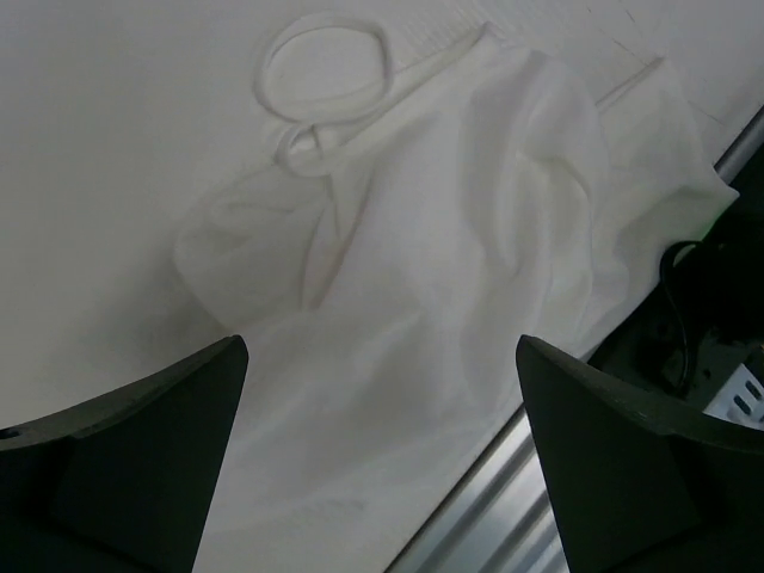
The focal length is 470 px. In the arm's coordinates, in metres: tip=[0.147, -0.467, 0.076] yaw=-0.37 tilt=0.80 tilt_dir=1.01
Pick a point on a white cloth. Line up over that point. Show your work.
White cloth: pixel (484, 209)
Going straight down, the gripper lands at: (358, 322)
Error right in the picture ≈ 0.056 m
Error up in the picture ≈ 0.049 m
Picture right, in the arm's axes = (cos(yaw), sin(yaw)) = (cos(-0.37), sin(-0.37)) = (0.932, -0.362)
Picture up, in the arm's axes = (-sin(yaw), cos(yaw)) = (0.362, 0.932)
Move = error right · picture right + error up · picture up = 0.056 · (0.932, -0.362) + 0.049 · (0.362, 0.932) = (0.070, 0.025) m
Goal = tip + move = (0.147, -0.467) + (0.070, 0.025) = (0.217, -0.442) m
Length of the move = √(0.070² + 0.025²) = 0.074 m
Lined up to begin with (within 0.02 m)? 0.074 ≥ 0.02, so no
